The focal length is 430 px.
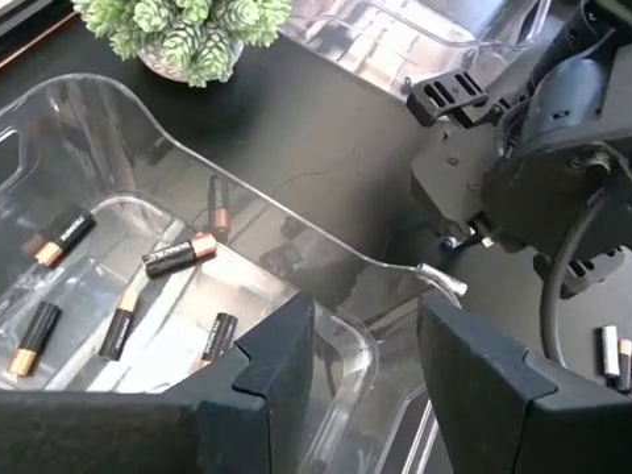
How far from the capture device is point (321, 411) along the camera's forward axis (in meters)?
0.283

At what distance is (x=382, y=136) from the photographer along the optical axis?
1.281 ft

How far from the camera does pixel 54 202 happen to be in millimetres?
266

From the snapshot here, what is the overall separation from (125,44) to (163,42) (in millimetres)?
42

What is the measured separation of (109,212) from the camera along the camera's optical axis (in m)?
0.303

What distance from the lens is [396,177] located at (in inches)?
14.81

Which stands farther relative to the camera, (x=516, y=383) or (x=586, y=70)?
(x=586, y=70)

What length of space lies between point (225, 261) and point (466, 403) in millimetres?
252

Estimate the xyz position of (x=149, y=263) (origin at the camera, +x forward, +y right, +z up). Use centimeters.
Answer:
(28.3, -11.0, -1.8)

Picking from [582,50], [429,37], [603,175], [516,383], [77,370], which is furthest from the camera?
[429,37]

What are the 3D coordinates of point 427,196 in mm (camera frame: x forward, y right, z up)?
(239, 63, 23)

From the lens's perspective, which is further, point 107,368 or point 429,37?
point 429,37

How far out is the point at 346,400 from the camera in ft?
0.948

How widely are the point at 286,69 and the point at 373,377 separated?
0.918ft

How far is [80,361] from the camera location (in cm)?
26.2

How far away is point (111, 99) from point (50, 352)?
0.513ft

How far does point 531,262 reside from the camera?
1.229 ft
